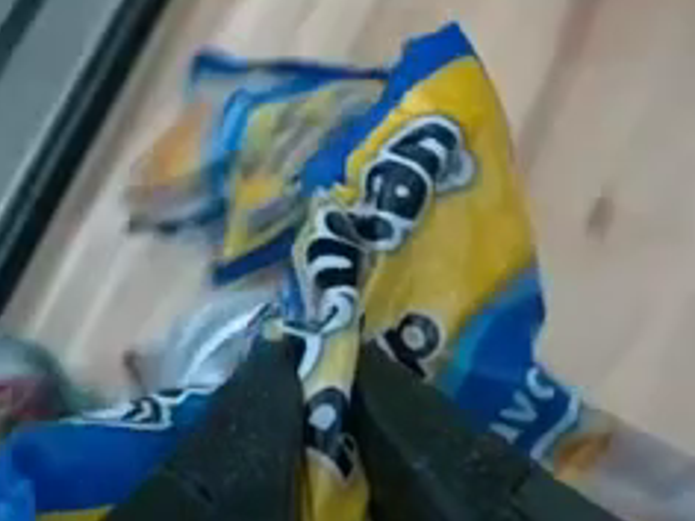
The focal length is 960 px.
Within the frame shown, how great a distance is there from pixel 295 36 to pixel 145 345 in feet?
0.601

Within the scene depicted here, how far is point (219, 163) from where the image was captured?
1.385 ft

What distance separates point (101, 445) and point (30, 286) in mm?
439

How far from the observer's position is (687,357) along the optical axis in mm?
393

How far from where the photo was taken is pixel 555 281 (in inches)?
16.54

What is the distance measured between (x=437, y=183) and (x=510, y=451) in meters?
0.045

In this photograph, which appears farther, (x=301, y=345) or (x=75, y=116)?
(x=75, y=116)

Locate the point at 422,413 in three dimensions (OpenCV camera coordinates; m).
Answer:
(0.006, 0.013, 0.087)

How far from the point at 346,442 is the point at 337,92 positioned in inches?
14.22

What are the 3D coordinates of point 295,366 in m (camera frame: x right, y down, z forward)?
(-0.006, 0.011, 0.098)

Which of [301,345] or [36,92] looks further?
[36,92]

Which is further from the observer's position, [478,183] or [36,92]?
[36,92]

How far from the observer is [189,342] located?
0.410m

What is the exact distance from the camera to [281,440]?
80 millimetres

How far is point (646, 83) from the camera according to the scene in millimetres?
438

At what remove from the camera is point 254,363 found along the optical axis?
0.099 metres

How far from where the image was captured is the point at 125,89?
0.536m
